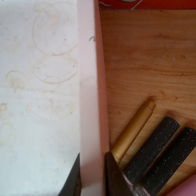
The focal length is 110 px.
(1) Tell me how far into the scene pixel [159, 33] sits, measured from the camera. Write numbers in words.
Solution: thirty-six centimetres
(2) Which is at less depth: the cabinet located at [89, 85] or pixel [147, 178]?
Solution: the cabinet located at [89, 85]
(3) What's the range from the camera to pixel [168, 58]? Write numbers in words.
Solution: thirty-five centimetres
(4) Along the viewing direction, how far away is pixel [17, 101]? Write numbers in words.
Solution: twelve centimetres
(5) depth check: pixel [132, 37] beyond pixel [139, 128]?
Solution: yes
(6) Pixel [174, 63]: more than 24 centimetres from the lens or not?
Solution: yes
